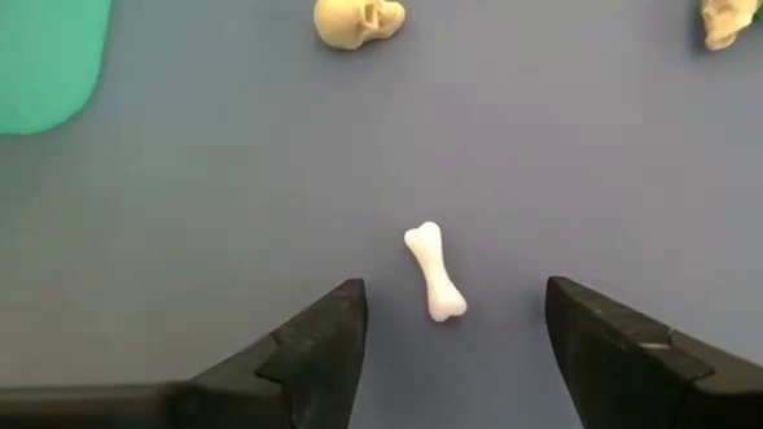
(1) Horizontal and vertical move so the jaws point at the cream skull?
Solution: Left 2.5 cm, up 6.9 cm
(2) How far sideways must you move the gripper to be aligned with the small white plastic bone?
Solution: Left 0.4 cm
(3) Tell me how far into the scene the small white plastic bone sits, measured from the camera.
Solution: 10.9 cm
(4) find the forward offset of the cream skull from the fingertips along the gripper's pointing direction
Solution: 3.0 cm
